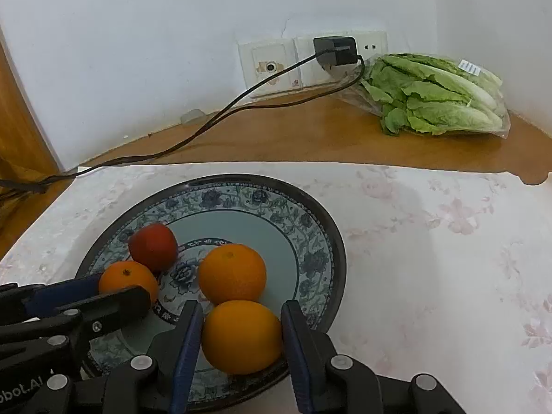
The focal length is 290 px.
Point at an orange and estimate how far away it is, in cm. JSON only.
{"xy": [231, 272], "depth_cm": 13.7}
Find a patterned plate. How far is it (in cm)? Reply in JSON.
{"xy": [262, 213], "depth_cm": 20.2}
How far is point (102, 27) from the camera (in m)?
0.287
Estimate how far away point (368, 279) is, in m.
0.153
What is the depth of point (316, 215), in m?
0.175
